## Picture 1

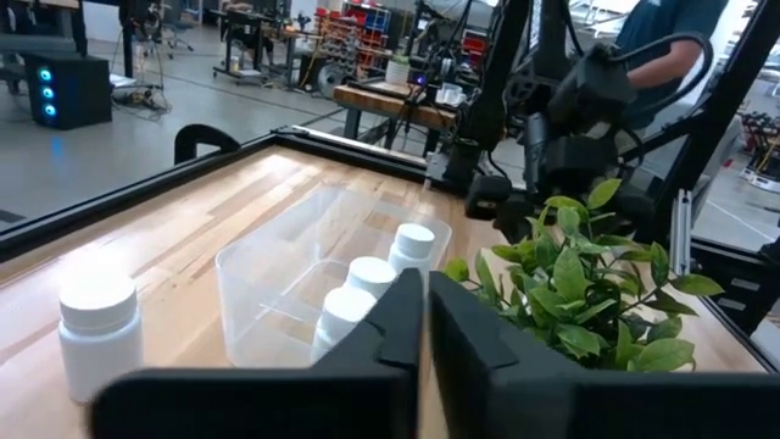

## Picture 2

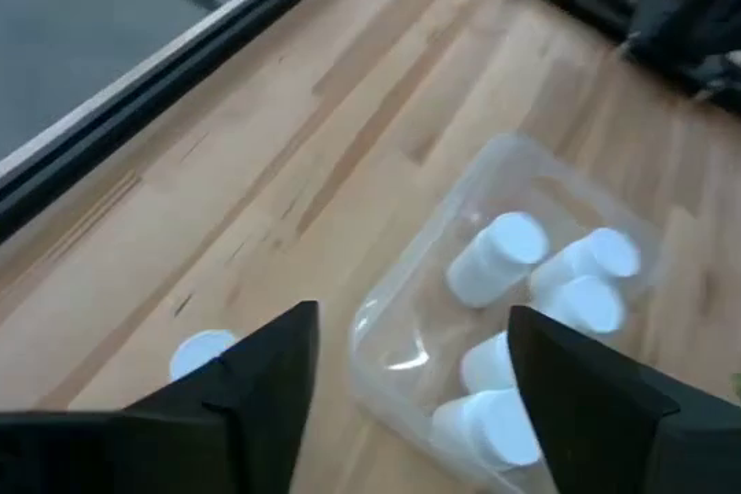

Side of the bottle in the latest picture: right.
